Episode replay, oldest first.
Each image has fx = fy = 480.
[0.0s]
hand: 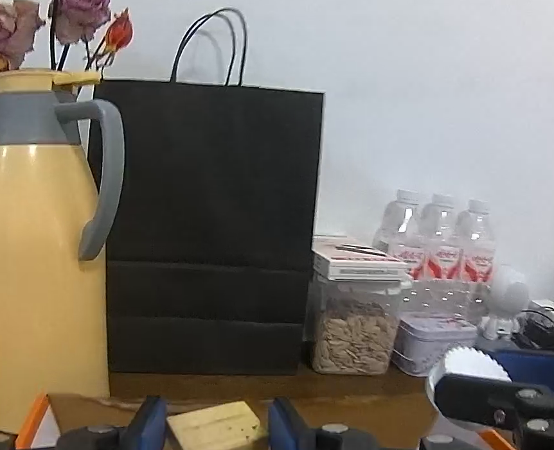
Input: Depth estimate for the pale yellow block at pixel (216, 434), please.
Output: 0.139 m
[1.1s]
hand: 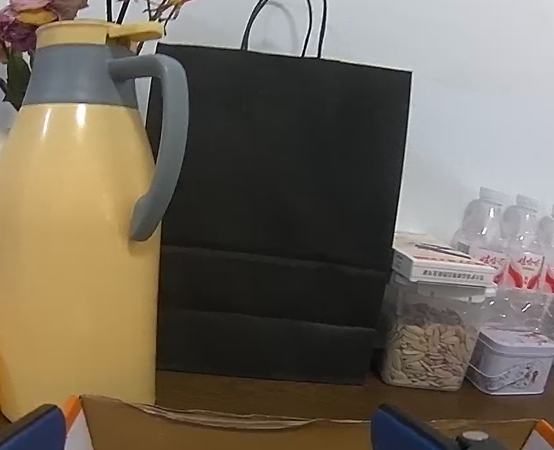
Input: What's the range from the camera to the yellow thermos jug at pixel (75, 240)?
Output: 0.301 m
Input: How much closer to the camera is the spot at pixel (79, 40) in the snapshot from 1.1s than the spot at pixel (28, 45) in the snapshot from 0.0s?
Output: 0.080 m
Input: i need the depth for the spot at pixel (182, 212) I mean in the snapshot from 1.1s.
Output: 0.459 m
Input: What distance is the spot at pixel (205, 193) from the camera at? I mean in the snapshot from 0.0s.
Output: 0.515 m
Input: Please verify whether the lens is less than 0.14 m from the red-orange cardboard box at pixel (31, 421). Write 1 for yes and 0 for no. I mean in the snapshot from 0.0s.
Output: 0
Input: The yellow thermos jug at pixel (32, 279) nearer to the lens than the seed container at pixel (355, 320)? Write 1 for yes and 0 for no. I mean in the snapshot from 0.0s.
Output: 1
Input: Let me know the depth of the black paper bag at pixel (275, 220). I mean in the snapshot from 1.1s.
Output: 0.466 m
